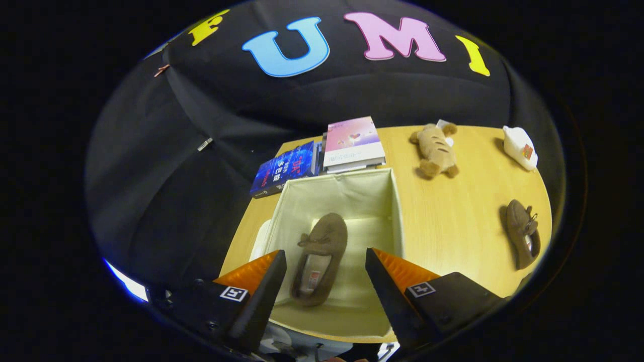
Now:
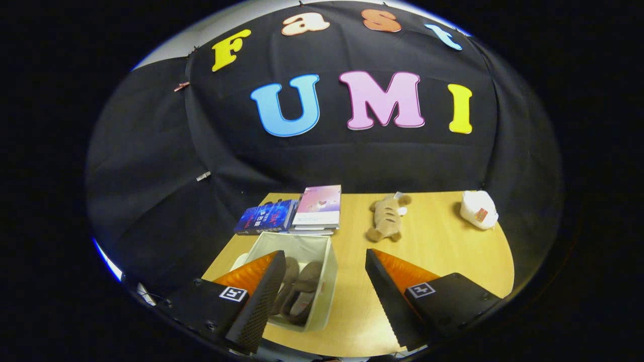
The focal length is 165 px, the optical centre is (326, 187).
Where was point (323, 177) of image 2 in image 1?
[347, 114]
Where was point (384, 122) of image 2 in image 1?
[405, 54]
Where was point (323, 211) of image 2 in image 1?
[359, 144]
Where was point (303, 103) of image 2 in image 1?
[307, 41]
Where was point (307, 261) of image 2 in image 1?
[354, 217]
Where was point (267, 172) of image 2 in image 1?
[278, 122]
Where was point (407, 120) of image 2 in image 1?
[429, 55]
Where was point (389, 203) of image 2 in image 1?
[434, 132]
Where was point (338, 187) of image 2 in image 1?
[368, 118]
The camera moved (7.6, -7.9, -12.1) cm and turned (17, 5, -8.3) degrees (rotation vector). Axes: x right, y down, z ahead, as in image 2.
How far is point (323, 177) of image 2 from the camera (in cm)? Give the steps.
In image 1: (347, 114)
Lens distortion: too large to triangulate
Depth by eye ≈ 84.8 cm
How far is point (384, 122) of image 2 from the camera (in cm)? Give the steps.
In image 1: (405, 54)
Lens distortion: too large to triangulate
Depth by eye ≈ 63.3 cm
